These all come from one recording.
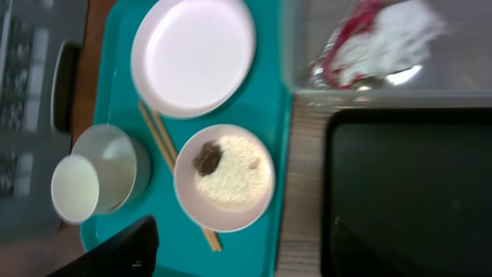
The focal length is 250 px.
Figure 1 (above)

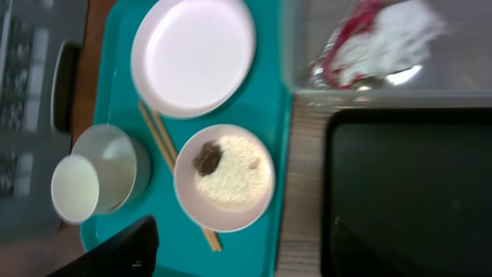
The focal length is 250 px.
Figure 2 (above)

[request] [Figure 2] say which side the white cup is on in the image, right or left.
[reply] left
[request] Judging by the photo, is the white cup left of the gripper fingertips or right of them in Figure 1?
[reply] left
